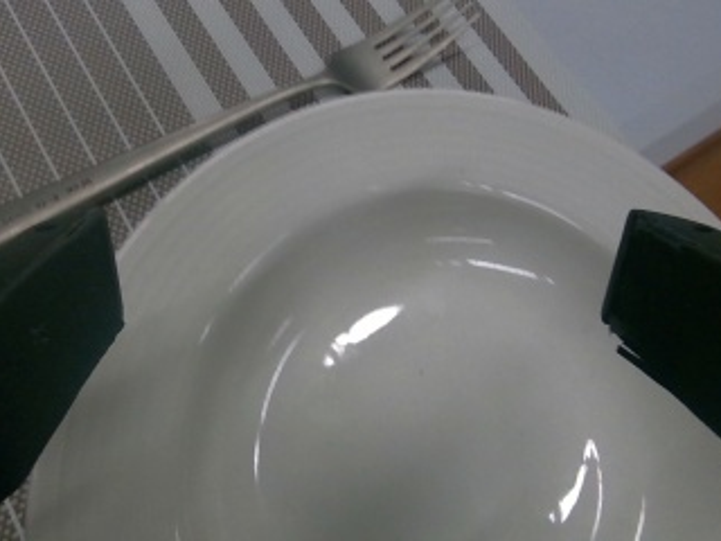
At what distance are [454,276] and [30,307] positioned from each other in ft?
0.401

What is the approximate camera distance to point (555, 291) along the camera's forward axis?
16.2cm

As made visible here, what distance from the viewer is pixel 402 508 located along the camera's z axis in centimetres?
13.7

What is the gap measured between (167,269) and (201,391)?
0.106 feet

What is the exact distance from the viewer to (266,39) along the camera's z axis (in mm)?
193

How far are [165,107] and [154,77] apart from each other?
0.045 feet

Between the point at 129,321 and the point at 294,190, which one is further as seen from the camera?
the point at 294,190

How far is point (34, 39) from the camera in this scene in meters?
0.175

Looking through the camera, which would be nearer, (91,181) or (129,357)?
(129,357)

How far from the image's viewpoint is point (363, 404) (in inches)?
5.64

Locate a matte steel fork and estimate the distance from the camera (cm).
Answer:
(226, 118), 17.4 cm

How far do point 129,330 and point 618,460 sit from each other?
0.478 ft

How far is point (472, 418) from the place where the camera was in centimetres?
14.9

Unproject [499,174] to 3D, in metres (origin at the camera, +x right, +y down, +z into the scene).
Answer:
(0.043, -0.030, 0.157)

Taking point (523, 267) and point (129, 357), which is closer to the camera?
point (129, 357)

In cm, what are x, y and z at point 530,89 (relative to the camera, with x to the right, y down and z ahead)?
(7.0, -7.5, 20.5)

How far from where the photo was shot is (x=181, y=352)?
121 millimetres

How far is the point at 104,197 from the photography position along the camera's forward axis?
0.159 meters
